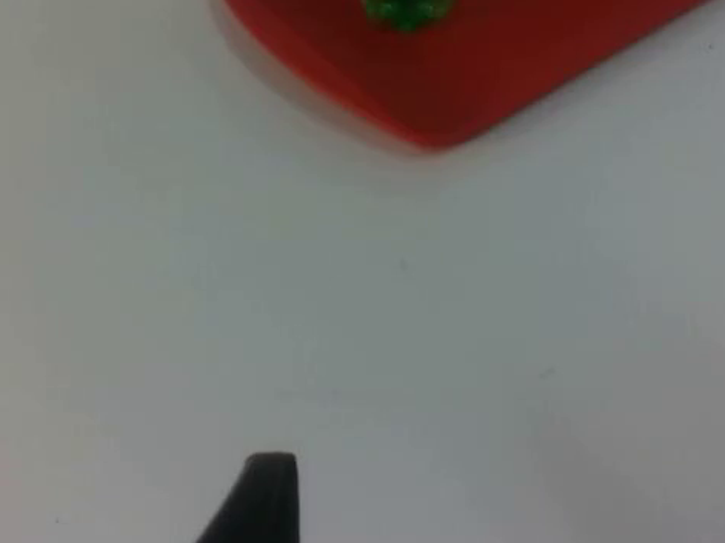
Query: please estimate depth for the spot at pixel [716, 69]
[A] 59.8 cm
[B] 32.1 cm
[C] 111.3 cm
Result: A
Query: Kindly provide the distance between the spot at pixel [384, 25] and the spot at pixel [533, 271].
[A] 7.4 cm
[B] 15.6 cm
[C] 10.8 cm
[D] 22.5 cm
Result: D
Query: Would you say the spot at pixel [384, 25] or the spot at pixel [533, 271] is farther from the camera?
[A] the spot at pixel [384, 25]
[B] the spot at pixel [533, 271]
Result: A
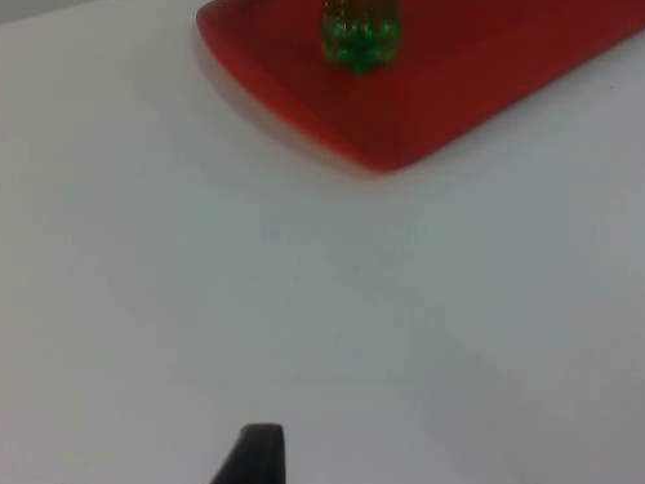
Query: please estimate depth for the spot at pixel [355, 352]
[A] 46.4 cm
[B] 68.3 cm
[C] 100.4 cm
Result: A
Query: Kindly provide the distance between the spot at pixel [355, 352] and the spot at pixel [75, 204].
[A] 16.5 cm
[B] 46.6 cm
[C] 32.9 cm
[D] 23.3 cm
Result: D
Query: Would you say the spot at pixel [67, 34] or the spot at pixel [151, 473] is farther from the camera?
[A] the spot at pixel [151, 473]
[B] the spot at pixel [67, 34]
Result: B
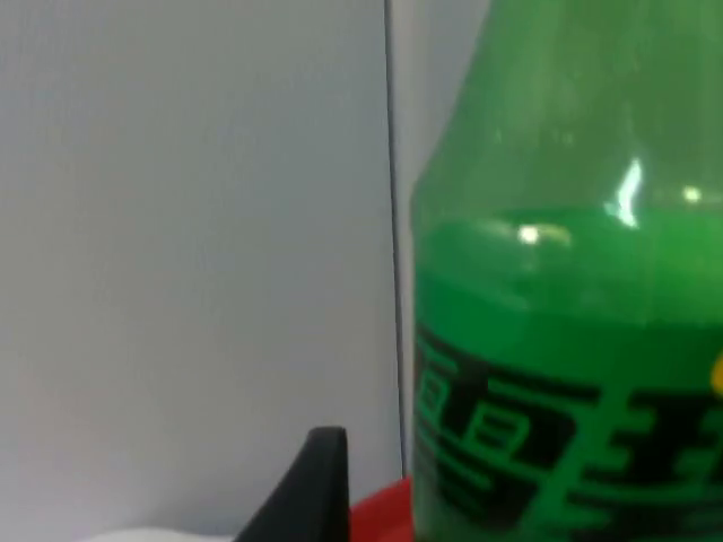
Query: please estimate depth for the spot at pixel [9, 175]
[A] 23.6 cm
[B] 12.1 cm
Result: A
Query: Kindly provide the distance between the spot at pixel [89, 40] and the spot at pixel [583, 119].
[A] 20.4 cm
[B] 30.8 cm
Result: A
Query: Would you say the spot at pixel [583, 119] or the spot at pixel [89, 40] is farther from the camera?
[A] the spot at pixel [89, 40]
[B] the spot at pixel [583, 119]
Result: B
